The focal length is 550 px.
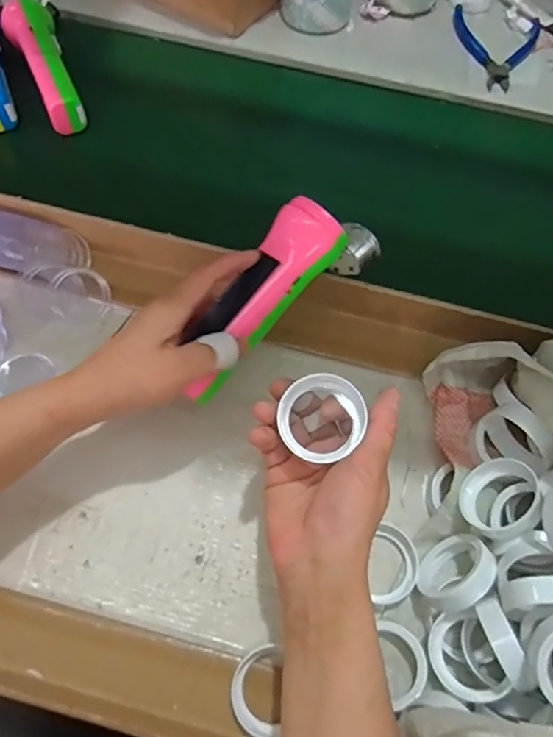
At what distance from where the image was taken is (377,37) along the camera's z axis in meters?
0.656

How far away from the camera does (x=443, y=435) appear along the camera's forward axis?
1.377 feet

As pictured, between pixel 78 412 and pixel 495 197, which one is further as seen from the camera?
pixel 495 197

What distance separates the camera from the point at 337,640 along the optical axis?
288 millimetres

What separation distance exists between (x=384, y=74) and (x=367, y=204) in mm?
192

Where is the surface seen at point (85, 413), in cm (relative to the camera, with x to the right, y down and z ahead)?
(-11.8, 2.8, 33.6)

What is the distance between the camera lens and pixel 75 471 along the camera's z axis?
0.417 m

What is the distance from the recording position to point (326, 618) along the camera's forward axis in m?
0.292

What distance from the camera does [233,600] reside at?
15.04 inches

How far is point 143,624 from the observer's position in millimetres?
376

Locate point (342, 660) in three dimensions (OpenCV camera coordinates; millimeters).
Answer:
(34, 152, 284)

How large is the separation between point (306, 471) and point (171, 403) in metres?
0.139

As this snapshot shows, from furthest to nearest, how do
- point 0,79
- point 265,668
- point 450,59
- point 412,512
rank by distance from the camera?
point 450,59 → point 0,79 → point 412,512 → point 265,668

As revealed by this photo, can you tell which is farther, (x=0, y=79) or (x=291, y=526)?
(x=0, y=79)

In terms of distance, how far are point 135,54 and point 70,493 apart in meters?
0.520

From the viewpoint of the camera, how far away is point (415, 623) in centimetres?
38.2

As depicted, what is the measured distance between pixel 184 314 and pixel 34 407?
10.7 centimetres

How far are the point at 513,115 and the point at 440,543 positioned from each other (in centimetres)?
49.1

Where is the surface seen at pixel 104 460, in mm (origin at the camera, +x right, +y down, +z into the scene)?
(-132, 71, 421)

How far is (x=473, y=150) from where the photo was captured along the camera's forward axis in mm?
594

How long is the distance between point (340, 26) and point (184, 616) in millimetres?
657

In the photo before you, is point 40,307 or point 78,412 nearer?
point 78,412

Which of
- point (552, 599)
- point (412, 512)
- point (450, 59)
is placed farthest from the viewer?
point (450, 59)
